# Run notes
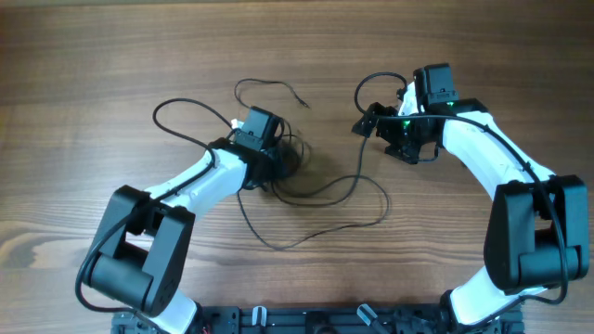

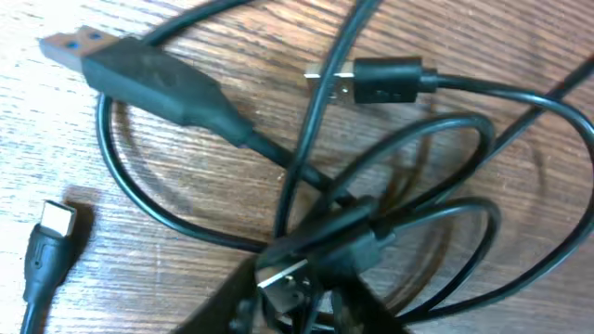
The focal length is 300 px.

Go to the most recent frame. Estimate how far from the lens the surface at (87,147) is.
8.1 cm
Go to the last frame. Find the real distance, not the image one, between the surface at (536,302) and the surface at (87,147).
18.4 cm
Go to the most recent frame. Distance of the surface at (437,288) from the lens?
11.8 cm
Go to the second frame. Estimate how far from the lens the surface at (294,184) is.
9.4 cm
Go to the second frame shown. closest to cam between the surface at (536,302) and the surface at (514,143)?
the surface at (514,143)
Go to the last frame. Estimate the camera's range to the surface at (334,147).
9.6 cm
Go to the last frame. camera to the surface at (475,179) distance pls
11.1 cm
